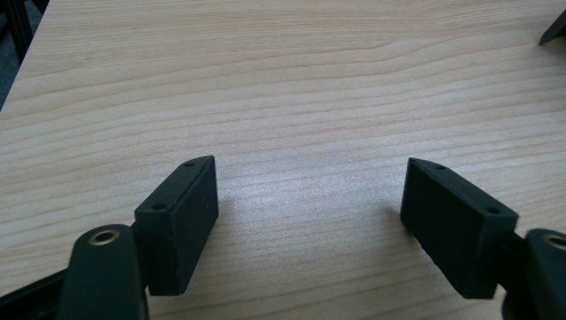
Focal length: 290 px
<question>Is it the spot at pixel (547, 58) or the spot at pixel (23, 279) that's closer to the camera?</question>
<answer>spot at pixel (23, 279)</answer>
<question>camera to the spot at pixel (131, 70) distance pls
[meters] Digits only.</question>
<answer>0.145</answer>
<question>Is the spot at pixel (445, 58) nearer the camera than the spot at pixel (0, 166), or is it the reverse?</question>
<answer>spot at pixel (0, 166)</answer>
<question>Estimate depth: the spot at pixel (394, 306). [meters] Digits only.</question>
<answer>0.095</answer>
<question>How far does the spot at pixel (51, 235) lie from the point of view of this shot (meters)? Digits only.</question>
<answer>0.106</answer>
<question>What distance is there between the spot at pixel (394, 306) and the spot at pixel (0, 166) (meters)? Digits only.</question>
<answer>0.162</answer>
